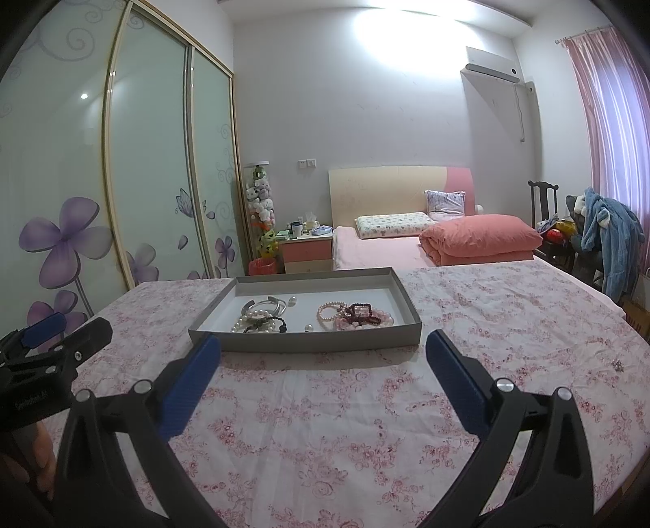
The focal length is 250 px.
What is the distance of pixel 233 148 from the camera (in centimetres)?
218.1

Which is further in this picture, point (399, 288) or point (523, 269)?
point (523, 269)

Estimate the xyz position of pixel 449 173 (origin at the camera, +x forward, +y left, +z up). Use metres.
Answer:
(2.168, -1.265, 0.919)

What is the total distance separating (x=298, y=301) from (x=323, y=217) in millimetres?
2058

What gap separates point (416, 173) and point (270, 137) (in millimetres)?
1482

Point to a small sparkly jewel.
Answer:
[618,366]

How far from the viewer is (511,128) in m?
1.978

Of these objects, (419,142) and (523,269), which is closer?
(523,269)

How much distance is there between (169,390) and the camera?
0.063 meters

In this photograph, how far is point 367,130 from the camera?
215.8cm

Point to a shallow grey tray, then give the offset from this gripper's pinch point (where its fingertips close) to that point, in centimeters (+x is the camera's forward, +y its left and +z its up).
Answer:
(309, 340), offset (17.8, 1.9, -6.0)

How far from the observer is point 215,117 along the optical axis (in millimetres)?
1774

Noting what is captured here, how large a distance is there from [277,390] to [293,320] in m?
0.152

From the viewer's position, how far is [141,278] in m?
1.021

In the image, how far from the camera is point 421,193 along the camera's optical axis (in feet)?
7.343

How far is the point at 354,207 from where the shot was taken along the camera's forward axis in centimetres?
232.6

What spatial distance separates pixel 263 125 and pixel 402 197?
1557mm

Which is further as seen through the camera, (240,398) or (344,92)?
(344,92)

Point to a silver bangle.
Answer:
[264, 305]

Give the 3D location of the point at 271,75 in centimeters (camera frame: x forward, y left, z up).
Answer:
(199.6, 53.6, 196.0)
